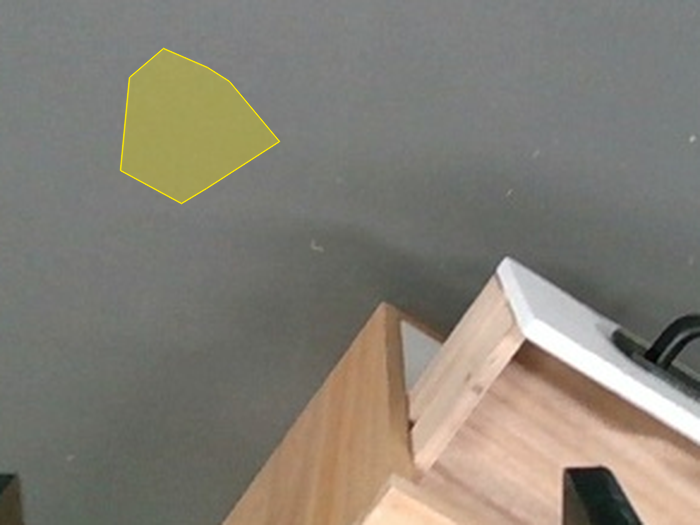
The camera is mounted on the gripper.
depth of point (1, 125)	57 centimetres
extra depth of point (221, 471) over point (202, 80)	9 centimetres
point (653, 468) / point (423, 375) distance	13 centimetres
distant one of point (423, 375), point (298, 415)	Point (298, 415)
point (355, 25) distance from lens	54 centimetres
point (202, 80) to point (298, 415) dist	23 centimetres
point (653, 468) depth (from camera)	49 centimetres
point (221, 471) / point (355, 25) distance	31 centimetres
